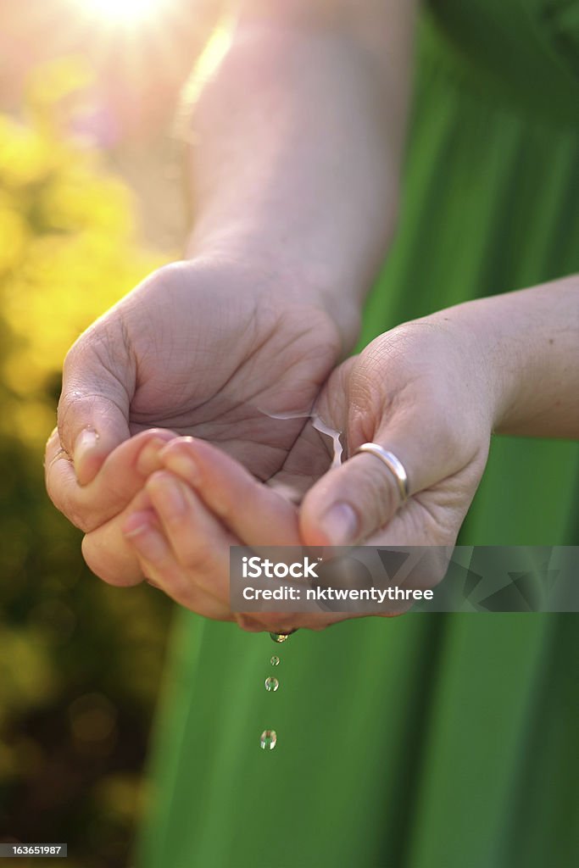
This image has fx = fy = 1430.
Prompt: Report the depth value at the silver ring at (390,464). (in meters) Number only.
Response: 0.422

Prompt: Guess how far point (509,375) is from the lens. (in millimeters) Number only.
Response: 479

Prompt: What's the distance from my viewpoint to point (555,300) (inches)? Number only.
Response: 19.6

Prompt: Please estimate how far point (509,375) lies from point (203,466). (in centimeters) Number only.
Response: 12.1

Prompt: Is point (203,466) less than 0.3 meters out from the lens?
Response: No

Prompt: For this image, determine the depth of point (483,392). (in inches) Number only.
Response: 18.1

